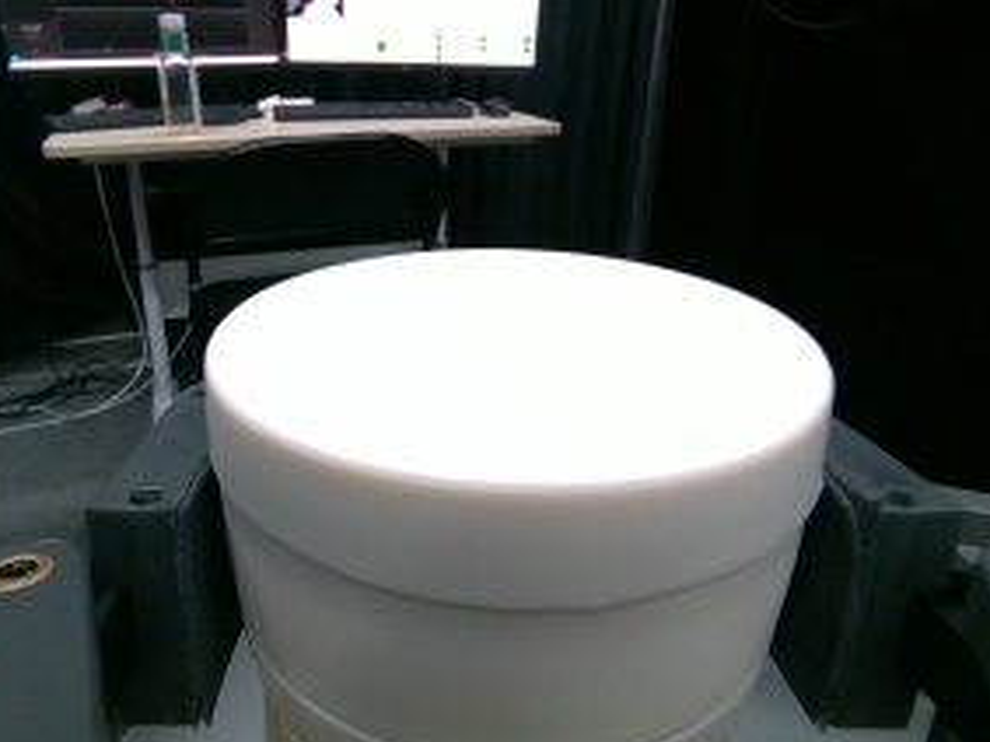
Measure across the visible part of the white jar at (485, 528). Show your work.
True size ≈ 5.0 cm
Edges: (229, 528), (802, 528)
Apparent size = 802 − 229 = 573 px
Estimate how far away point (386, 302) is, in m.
0.086
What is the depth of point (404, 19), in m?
1.851
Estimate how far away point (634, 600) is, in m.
0.057
